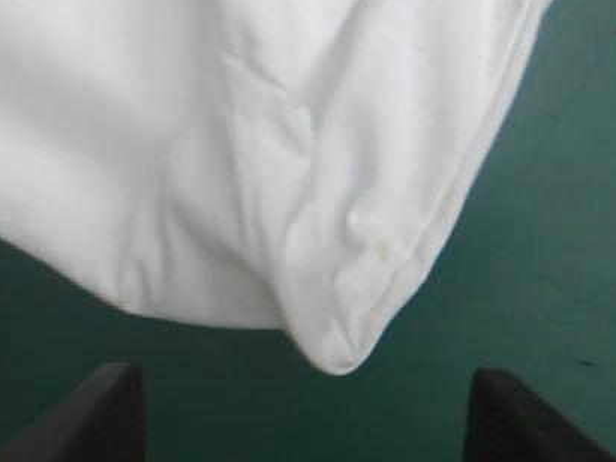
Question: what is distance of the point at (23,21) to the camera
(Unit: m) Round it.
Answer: 0.19

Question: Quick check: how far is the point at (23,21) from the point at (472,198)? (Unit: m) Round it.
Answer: 0.13

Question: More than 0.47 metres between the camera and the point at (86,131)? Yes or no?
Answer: No.

